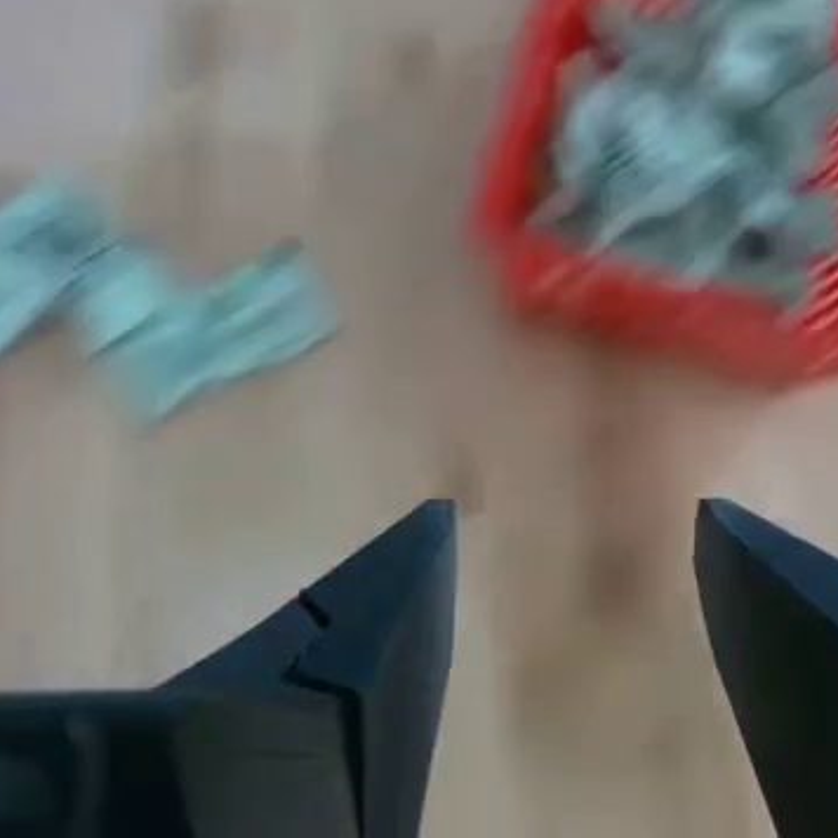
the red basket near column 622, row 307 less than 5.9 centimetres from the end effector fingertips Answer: no
